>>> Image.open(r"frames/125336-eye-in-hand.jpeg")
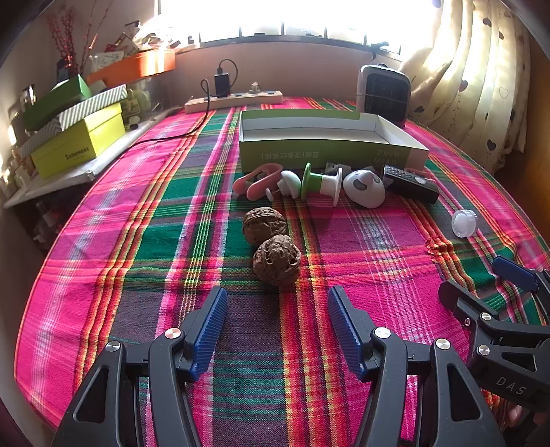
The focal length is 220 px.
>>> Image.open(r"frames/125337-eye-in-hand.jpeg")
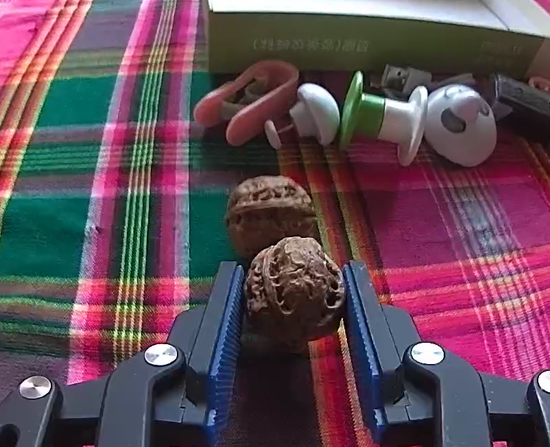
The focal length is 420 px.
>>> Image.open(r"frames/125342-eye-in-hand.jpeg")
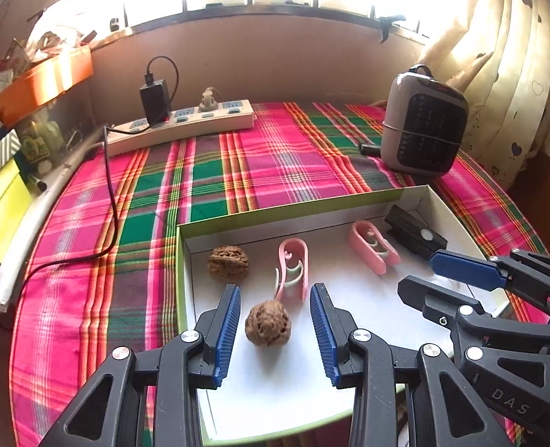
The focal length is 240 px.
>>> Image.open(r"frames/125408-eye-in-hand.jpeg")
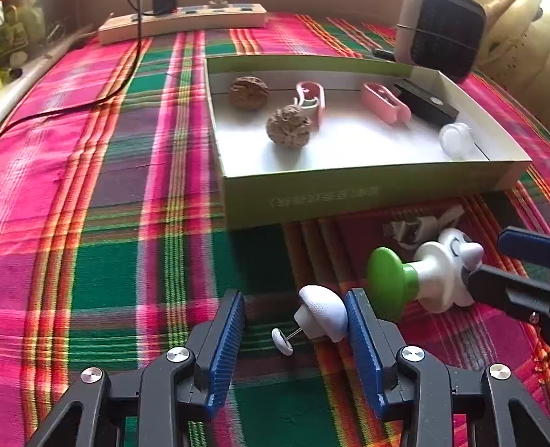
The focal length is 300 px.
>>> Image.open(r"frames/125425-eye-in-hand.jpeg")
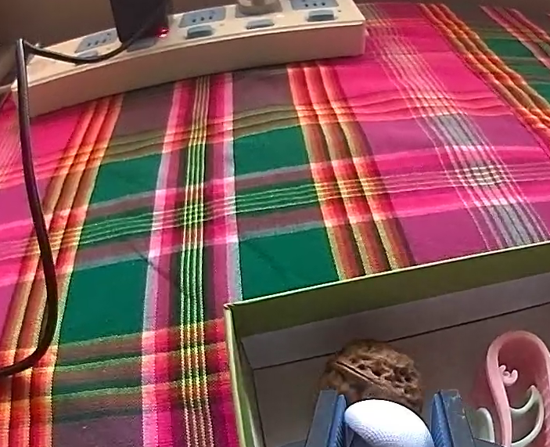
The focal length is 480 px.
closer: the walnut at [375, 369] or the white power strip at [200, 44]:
the walnut
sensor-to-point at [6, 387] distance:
16.0 cm
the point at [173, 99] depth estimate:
29.8 cm
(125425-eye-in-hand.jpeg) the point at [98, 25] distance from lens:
47.2 cm
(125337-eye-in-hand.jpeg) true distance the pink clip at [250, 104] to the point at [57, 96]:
10.1 cm
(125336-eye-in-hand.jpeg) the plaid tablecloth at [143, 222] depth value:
17.4 cm
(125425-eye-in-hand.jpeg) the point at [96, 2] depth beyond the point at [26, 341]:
28.0 cm
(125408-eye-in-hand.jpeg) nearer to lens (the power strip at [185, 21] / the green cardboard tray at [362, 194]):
the green cardboard tray
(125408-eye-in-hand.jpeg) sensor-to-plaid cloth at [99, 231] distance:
14.5 cm
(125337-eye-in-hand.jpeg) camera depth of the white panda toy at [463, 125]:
17.2 cm
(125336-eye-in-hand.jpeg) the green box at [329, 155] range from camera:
21.8 cm
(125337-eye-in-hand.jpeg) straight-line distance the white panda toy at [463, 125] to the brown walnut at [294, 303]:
12.0 cm
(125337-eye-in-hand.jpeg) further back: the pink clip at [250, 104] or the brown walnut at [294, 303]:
the pink clip
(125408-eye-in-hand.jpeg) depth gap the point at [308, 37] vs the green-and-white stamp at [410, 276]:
25.4 cm
